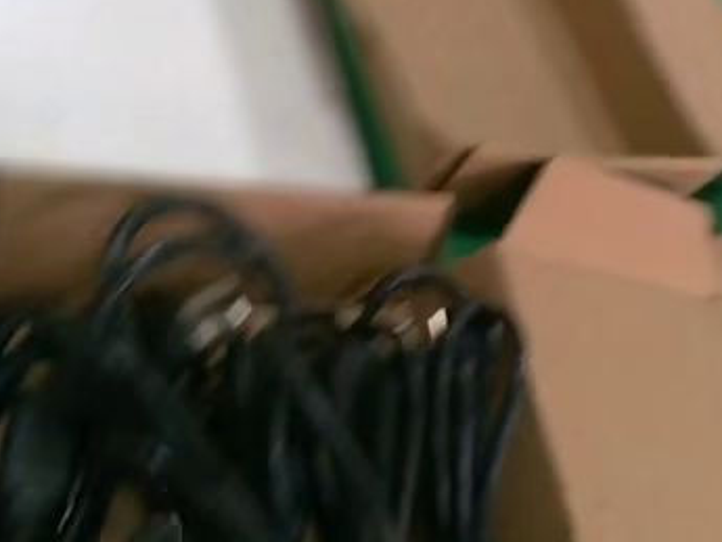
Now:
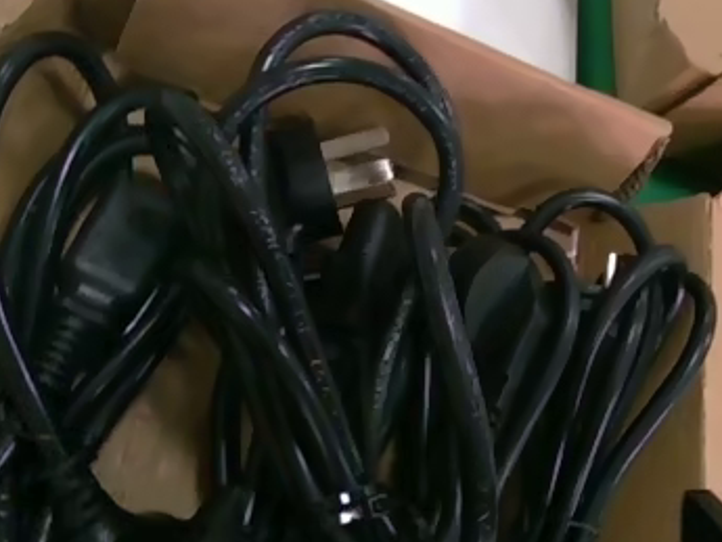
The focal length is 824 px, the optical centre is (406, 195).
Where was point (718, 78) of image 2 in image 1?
[476, 148]
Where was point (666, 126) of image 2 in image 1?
[448, 198]
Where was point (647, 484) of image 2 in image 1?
[519, 483]
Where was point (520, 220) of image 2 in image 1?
[358, 309]
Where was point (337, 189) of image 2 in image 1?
[204, 338]
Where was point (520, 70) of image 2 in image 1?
[319, 196]
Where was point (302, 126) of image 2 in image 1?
[160, 298]
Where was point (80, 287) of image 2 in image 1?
[18, 494]
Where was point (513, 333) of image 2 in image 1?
[377, 405]
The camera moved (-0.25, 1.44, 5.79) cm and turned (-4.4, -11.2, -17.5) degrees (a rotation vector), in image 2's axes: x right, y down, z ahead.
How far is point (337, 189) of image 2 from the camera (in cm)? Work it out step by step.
Match in image 1: (204, 338)
Lens distortion: small
With the camera's turn undone = (204, 338) rotated by (4.4, 11.2, 17.5) degrees = (345, 230)
Parallax in y = 230 - 189 = 41 px
Pixels from centre = 230 - 195 = 35 px
Depth = (focal length * move down - pixels from centre * move ahead) / parallax = (824 * 1.44 - 35 * 5.79) / 41 = (1186.56 - 202.65) / 41 = 983.91 / 41 = 24.0 cm
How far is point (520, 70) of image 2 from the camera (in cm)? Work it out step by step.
Match in image 1: (319, 196)
Lens distortion: small
With the camera's turn undone = (319, 196) rotated by (4.4, 11.2, 17.5) degrees = (492, 132)
Parallax in y = 132 - 70 = 62 px
Pixels from centre = 132 - 195 = -63 px
Depth = (focal length * move down - pixels from centre * move ahead) / parallax = (824 * 1.44 - (-63) * 5.79) / 62 = (1186.56 - (-364.77)) / 62 = 1551.33 / 62 = 25.0 cm
